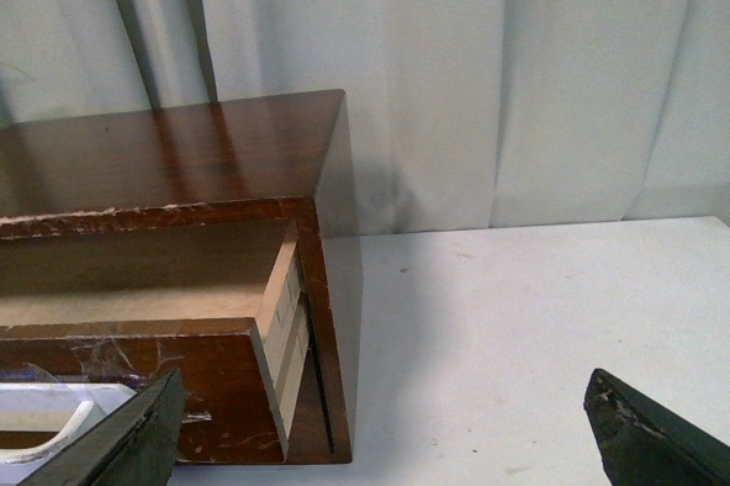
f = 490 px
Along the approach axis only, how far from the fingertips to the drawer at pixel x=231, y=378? 7.7 cm
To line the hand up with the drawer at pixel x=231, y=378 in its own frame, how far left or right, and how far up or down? 5.1 cm left and 6.9 cm down
